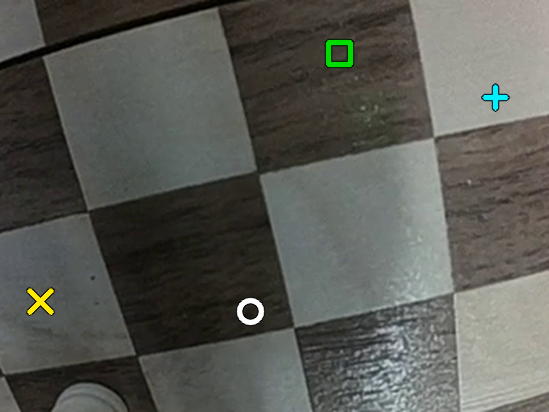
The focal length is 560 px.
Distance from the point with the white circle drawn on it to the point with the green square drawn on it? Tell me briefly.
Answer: Around 4.8 centimeters, point to point.
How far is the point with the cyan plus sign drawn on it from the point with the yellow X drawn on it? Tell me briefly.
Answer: That's roughly 9.1 centimeters.
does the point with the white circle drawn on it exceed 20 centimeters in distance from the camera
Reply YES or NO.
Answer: NO
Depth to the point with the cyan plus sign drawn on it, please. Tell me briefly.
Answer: Depth: 9.1 centimeters.
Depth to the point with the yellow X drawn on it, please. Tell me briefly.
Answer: 9.9 centimeters or so.
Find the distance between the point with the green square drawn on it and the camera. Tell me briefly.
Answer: About 8.8 centimeters from the camera.
